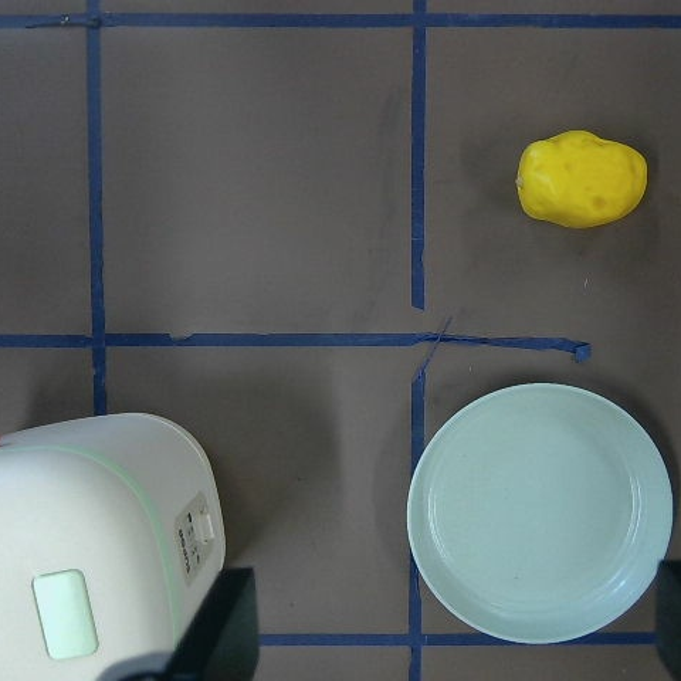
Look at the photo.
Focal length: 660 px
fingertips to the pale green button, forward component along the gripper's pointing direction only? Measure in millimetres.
Roughly 163 millimetres ahead of the tips.
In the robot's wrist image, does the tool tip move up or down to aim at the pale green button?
Down, toward the pale green button.
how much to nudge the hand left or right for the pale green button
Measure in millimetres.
184 millimetres left, roughly.
